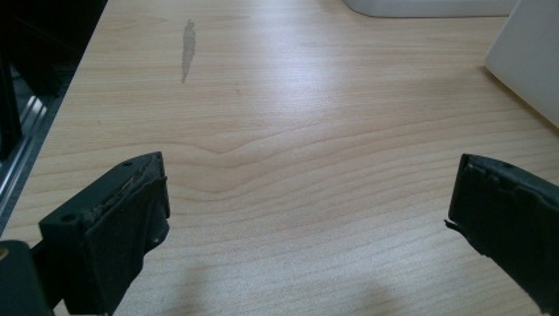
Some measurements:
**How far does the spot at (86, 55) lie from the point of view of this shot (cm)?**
Looks like 20 centimeters.

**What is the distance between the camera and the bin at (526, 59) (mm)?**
It's about 195 millimeters away.

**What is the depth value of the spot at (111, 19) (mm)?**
Somewhere near 237 millimeters.

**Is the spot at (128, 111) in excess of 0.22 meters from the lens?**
No.

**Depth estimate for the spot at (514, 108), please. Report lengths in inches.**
It's 8 inches away.

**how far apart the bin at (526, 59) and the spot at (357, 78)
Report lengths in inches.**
It's about 4 inches.

